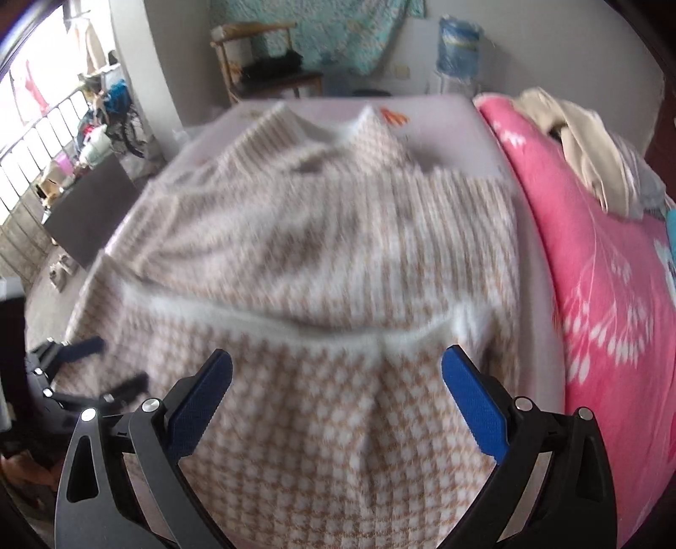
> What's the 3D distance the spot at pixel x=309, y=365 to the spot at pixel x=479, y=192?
22.8 cm
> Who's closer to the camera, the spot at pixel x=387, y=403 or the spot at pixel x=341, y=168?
the spot at pixel x=387, y=403
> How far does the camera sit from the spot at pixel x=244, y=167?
30.8 cm
